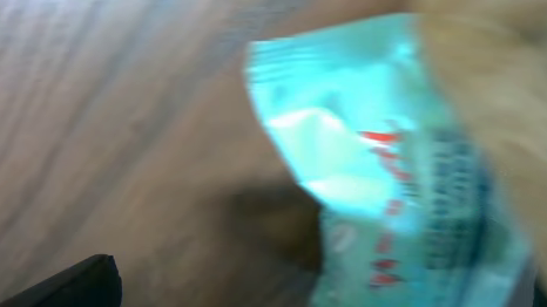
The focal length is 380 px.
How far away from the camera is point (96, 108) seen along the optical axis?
11.8cm

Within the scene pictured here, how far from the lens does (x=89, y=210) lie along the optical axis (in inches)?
5.29

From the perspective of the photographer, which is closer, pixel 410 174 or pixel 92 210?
pixel 410 174

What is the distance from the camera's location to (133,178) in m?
0.129

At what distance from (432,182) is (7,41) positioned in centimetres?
11.8

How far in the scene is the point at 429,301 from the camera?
0.092 m

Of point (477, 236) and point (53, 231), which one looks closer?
point (477, 236)

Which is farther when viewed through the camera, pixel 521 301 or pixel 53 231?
pixel 521 301

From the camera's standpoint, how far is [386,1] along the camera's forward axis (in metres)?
0.105

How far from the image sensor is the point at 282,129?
81mm

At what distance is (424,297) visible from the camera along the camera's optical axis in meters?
0.091

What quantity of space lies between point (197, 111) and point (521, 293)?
6.12 inches

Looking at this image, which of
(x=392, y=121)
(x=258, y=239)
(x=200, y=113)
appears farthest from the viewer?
(x=258, y=239)

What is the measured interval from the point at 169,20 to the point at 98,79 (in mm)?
28

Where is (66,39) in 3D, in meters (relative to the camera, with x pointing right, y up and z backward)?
(-0.058, 0.032, -0.109)

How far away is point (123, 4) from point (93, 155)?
0.161 feet

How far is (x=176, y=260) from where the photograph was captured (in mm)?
145

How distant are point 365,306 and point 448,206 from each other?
0.033m

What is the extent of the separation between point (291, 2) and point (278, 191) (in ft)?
0.203

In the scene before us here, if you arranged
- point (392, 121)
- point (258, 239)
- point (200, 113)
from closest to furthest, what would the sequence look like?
point (392, 121), point (200, 113), point (258, 239)

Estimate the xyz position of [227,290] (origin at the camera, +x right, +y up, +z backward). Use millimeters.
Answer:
(-18, -54, -153)

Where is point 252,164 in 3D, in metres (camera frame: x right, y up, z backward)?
(-0.007, -0.004, -0.128)

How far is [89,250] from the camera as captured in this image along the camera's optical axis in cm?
14.2
